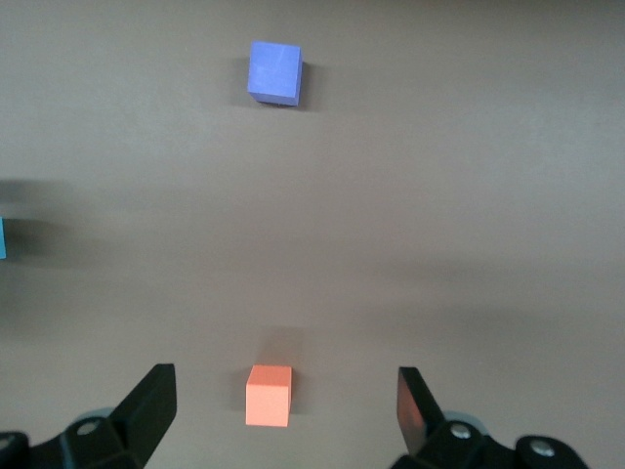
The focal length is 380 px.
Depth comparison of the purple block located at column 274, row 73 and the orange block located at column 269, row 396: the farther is the orange block.
